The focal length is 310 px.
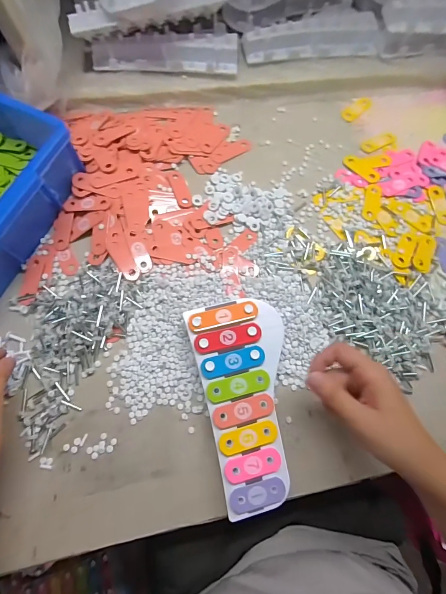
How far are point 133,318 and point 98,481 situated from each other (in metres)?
0.192

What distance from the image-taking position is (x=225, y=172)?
475 millimetres

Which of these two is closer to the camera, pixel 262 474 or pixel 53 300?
pixel 262 474

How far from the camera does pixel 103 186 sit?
1.421 ft

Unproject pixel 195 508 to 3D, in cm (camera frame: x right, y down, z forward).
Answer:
(-3.1, 23.7, 34.3)

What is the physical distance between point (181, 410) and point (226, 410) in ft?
0.204

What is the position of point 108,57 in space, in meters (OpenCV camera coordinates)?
(-0.180, -0.378, 0.483)

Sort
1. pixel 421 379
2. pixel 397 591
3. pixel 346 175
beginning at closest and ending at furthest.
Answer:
pixel 397 591, pixel 421 379, pixel 346 175

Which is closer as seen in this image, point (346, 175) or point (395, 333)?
point (395, 333)

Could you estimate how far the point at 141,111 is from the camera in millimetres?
497

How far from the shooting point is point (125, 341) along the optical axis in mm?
394

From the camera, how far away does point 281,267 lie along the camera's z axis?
42.9cm

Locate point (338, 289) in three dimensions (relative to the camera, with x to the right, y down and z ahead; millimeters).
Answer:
(154, -10, 408)

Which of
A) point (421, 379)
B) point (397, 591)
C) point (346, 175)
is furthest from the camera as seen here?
point (346, 175)

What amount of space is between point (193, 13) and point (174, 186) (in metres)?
0.262

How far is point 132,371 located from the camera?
381mm

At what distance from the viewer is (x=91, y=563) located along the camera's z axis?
0.667 m

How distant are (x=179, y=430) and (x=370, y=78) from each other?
646 millimetres

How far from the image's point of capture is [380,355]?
384 millimetres

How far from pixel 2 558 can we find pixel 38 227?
381 millimetres

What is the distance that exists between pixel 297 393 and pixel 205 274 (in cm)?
19.5

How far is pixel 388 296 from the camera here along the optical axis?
15.88 inches

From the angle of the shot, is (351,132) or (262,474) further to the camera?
(351,132)
